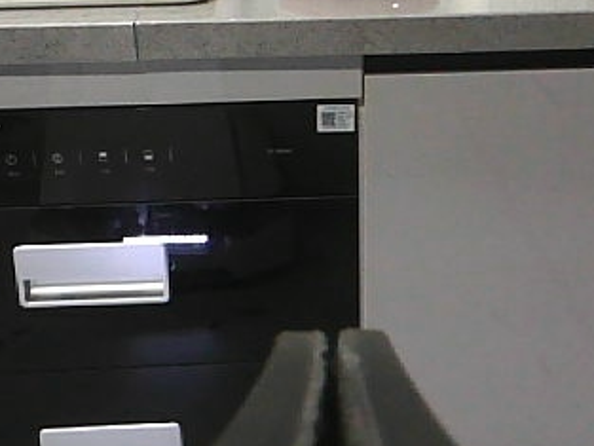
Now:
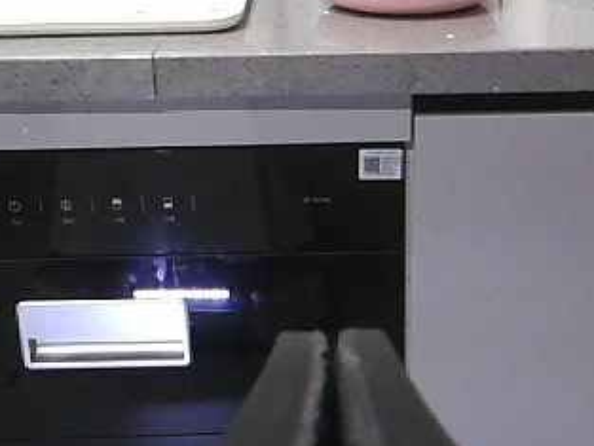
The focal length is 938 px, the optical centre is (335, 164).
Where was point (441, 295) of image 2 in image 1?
[391, 234]
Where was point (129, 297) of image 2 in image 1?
[115, 241]
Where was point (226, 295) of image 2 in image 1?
[204, 239]
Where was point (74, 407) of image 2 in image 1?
[66, 342]
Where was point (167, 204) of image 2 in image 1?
[148, 156]
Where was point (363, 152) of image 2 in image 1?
[320, 108]
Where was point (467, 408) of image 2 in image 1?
[416, 337]
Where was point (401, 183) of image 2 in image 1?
[354, 135]
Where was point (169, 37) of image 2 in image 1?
[147, 7]
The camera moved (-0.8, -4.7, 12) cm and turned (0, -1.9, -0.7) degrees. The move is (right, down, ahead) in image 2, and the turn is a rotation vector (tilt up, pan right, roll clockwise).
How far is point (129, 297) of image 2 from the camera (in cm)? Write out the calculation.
Match in image 1: (115, 241)
Lens distortion: small
Corrected for the turn = (115, 241) rotated by (0, 1.9, 0.7) degrees = (147, 238)
Parallax in y = 238 − 297 = -59 px
Pixels from centre = 238 − 164 = 74 px
Depth = (focal length × move down − pixels from centre × move ahead) ÷ parallax = (938 × (-4.7) − 74 × 12) ÷ (-59) = (-4408.6 − 888) ÷ (-59) = -5296.6 ÷ (-59) = 89.8 cm
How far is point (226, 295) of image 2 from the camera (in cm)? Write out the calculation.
Match in image 1: (204, 239)
Lens distortion: small
Corrected for the turn = (204, 239) rotated by (0, 1.9, 0.7) degrees = (235, 237)
Parallax in y = 237 − 295 = -58 px
Pixels from centre = 237 − 164 = 73 px
Depth = (focal length × move down − pixels from centre × move ahead) ÷ parallax = (938 × (-4.7) − 73 × 12) ÷ (-58) = (-4408.6 − 876) ÷ (-58) = -5284.6 ÷ (-58) = 91.1 cm
